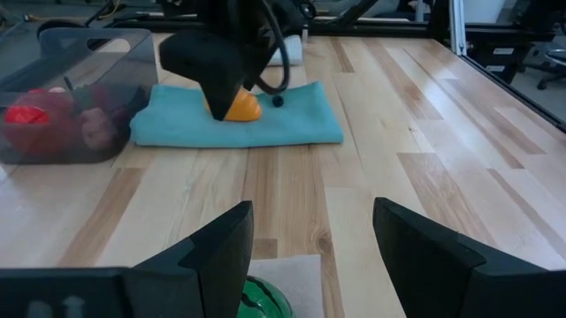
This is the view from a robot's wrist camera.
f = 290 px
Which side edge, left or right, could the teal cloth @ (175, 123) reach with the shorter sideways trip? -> left
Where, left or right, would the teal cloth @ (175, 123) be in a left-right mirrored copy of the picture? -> right
